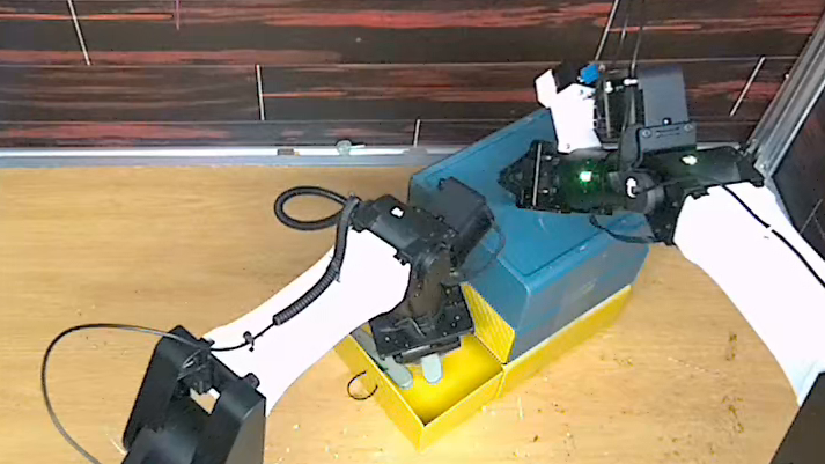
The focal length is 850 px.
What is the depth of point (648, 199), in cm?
66.5
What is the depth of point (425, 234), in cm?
70.7
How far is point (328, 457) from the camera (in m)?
0.94
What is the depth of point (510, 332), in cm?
87.3
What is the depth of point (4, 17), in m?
1.10
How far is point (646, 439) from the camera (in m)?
0.96
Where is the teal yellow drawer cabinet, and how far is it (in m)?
(549, 272), 0.825 m
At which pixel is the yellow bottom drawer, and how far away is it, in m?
(472, 375), 0.994 m
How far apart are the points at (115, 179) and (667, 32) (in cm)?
77.2
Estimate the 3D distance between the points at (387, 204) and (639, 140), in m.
0.21
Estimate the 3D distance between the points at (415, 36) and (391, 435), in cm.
50.6
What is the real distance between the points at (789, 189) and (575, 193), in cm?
63.3
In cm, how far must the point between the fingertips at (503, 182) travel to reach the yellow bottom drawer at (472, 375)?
23.6
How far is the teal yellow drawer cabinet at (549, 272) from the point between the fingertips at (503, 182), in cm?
13.0
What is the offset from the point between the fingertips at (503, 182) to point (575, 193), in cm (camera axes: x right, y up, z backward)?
4.0, -1.9, 12.2
